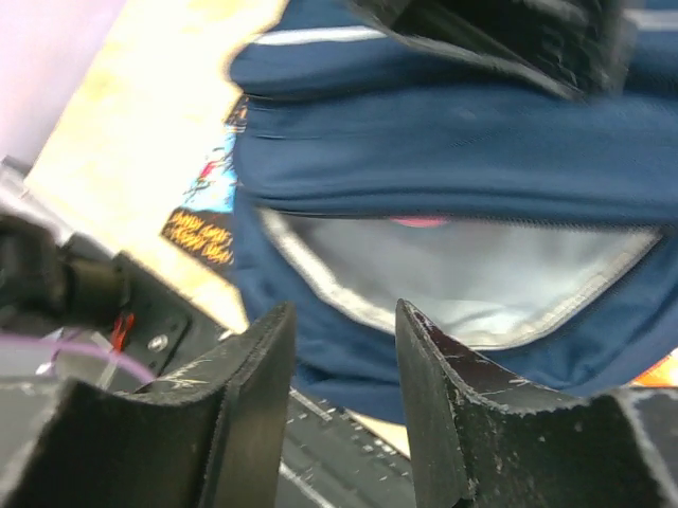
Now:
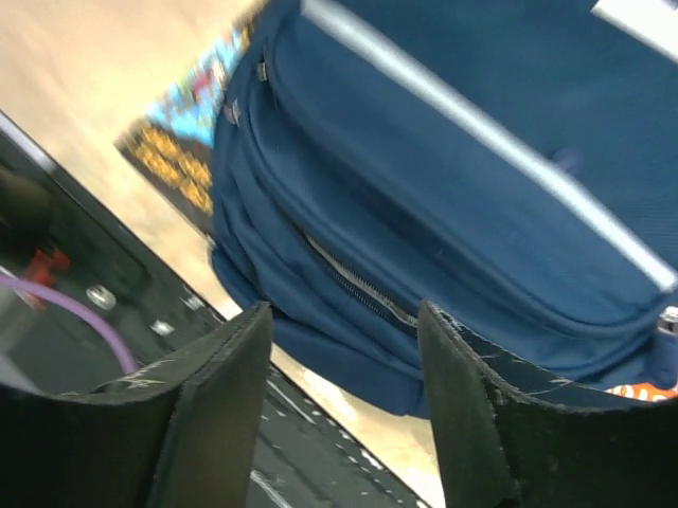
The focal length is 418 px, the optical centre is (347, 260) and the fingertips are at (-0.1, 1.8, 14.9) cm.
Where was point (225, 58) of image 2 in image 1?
[222, 148]
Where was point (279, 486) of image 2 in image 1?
[309, 480]
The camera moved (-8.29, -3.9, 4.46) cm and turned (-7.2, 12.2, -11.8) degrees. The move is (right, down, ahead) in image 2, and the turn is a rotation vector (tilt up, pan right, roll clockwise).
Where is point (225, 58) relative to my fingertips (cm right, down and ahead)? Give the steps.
In image 1: (222, 148)
Lens distortion: small
With the camera's turn undone = (222, 148) rotated by (7.2, -12.2, 11.8) degrees = (144, 40)
Shift in x = 144 - 225 = -81 px
Pixels from centre = 144 - 347 = -203 px
Depth = (focal length * move right - pixels from centre * move ahead) / shift = (418 * (-8.29) - (-203) * 4.46) / (-81) = (-3465.22 - (-905.38)) / (-81) = -2559.84 / (-81) = 31.6 cm
Right of the camera: about -9.4 cm
Down from the camera: about -15.4 cm
Offset = (right, down, depth) - fingertips = (-9.4, -15.4, 31.6) - (-0.1, 1.8, 14.9) = (-9.3, -17.2, 16.7) cm
Between the fingers? no
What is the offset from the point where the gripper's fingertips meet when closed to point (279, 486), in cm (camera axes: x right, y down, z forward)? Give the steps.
In image 1: (309, 480)
Lens distortion: small
With the camera's turn undone = (309, 480) rotated by (7.2, -12.2, 11.8) degrees = (182, 405)
Shift in x = 182 - 279 = -97 px
Pixels from centre = 182 - 347 = -165 px
Depth = (focal length * move right - pixels from centre * move ahead) / shift = (418 * (-8.29) - (-165) * 4.46) / (-97) = (-3465.22 - (-735.9)) / (-97) = -2729.32 / (-97) = 28.1 cm
Right of the camera = (x - centre x) * depth / focal length = (279 - 347) * 28.1 / 418 = -4.6 cm
Down from the camera = (y - centre y) * depth / focal length = (486 - 260) * 28.1 / 418 = 15.2 cm
Offset = (right, down, depth) - fingertips = (-4.6, 15.2, 28.1) - (-0.1, 1.8, 14.9) = (-4.5, 13.4, 13.2) cm
Between the fingers? no
